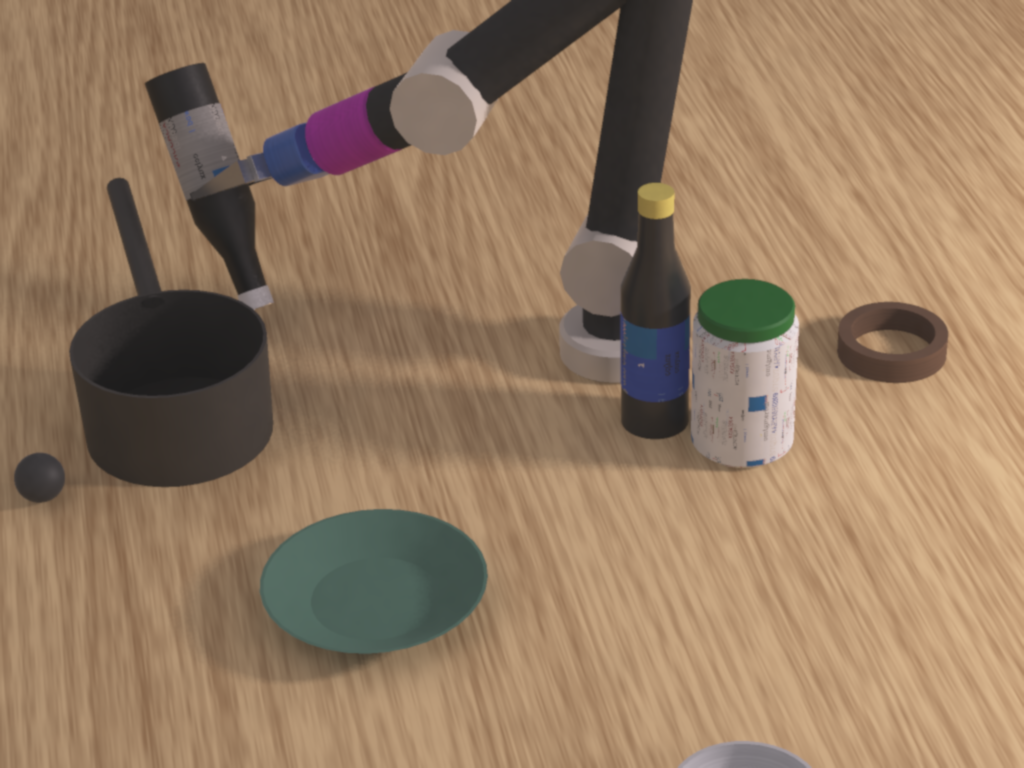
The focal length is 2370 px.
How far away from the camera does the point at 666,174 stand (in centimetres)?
245.2

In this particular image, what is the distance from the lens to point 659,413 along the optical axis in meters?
2.050

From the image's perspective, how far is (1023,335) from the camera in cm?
218.4

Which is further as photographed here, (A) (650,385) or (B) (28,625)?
(A) (650,385)

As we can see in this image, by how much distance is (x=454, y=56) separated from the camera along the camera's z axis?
2001 millimetres

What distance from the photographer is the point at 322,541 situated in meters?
1.934

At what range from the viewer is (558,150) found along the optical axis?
2501 millimetres

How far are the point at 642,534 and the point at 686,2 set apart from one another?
17.29 inches

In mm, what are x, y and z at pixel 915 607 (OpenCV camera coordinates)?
(318, 176, 1868)

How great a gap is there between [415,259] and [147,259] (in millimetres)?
298

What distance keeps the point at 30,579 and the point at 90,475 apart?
0.144 m

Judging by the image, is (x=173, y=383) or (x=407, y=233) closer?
(x=173, y=383)

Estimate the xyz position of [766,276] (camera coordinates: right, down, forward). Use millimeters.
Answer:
(245, -104, 2282)

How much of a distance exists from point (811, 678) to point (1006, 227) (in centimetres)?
71.1

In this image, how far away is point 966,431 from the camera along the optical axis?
206.2 centimetres

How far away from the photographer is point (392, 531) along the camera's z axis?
6.379 feet

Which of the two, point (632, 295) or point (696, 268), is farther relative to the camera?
point (696, 268)
